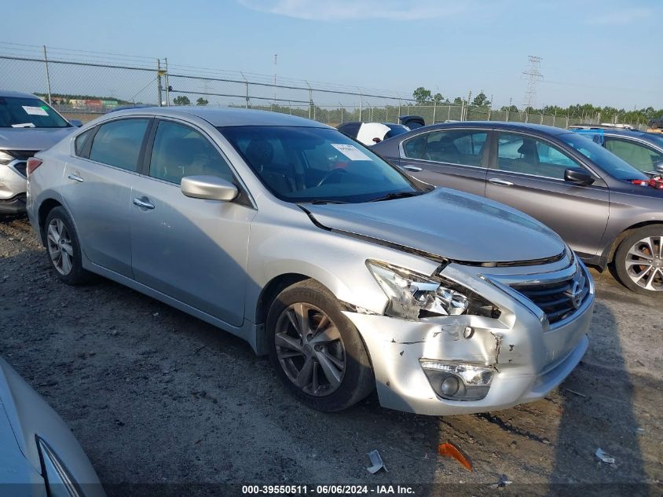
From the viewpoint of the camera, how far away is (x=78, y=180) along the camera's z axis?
15.0 feet

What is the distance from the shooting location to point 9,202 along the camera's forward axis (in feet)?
21.9

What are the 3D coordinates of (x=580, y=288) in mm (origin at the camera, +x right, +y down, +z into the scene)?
(1423, 229, 3185)

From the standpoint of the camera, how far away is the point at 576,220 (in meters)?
5.73

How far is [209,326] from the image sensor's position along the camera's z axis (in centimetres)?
429

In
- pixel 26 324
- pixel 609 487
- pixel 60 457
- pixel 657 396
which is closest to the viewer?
pixel 60 457

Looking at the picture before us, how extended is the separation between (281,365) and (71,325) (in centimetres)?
193

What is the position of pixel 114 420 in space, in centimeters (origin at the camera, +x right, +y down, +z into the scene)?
(-118, 93, 302)

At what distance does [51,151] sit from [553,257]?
4.40 m

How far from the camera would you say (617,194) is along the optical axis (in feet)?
18.4

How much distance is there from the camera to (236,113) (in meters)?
4.22

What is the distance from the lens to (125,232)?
411cm

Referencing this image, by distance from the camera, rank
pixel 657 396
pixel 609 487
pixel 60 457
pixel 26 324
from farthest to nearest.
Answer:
pixel 26 324 > pixel 657 396 > pixel 609 487 > pixel 60 457

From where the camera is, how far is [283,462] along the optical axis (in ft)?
8.93

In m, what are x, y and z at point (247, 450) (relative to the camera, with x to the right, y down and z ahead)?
(-0.42, 1.02, 2.81)

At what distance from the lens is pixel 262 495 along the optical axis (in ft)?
8.32

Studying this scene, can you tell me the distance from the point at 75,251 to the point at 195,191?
1.97 meters

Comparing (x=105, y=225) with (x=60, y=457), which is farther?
(x=105, y=225)

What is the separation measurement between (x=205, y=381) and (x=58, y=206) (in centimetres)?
243

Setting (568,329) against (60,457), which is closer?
(60,457)

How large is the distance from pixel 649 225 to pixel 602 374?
2468 mm

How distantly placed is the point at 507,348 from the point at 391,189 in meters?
1.60

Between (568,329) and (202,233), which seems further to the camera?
(202,233)
